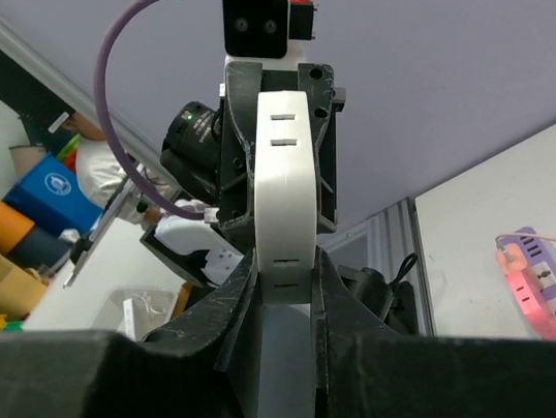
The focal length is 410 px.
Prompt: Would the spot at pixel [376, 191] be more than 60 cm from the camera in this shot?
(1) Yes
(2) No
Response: (1)

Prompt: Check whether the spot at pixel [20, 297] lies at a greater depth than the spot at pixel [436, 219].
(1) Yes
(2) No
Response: (1)

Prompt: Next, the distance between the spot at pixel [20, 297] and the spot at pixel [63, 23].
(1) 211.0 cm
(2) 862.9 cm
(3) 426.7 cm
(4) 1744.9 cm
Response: (1)

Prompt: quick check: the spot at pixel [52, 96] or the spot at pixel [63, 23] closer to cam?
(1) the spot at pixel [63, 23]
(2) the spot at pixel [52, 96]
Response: (1)

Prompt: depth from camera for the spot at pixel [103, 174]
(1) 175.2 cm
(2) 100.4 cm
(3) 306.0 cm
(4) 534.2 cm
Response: (1)

